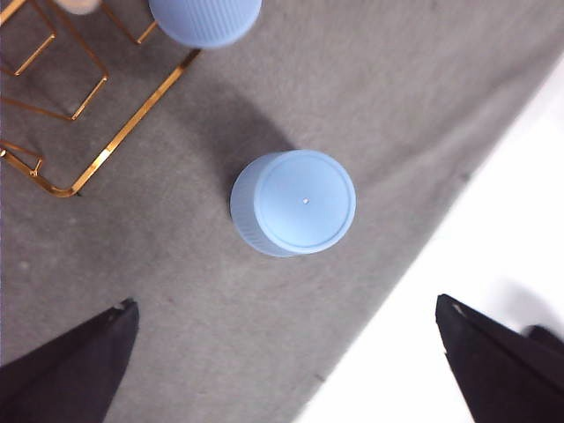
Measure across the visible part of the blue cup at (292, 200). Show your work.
Real size: about 5.6 cm
Edges: (286, 152), (300, 254)
Size in the image = sqrt((300 - 286)^2 + (254 - 152)^2) = 103 px
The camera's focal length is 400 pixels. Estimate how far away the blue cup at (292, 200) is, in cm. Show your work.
Depth = focal length * real size / size in the image = 400 * 5.6 / 103 = 21.7 cm
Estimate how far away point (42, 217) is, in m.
0.317
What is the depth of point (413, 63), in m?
0.362
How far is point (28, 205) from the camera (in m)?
0.316
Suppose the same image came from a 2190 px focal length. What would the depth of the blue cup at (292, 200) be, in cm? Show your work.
Depth = focal length * real size / size in the image = 2190 * 5.6 / 103 = 119.1 cm
